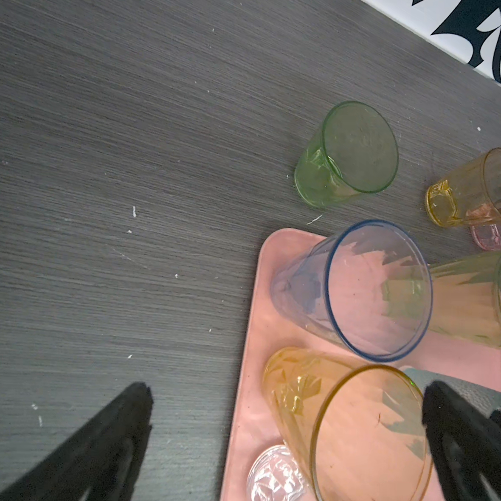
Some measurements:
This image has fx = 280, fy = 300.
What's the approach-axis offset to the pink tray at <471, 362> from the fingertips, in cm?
21.0
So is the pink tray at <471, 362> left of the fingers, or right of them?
right
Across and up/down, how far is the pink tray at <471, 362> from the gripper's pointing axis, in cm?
right by 25.6 and down by 22.8
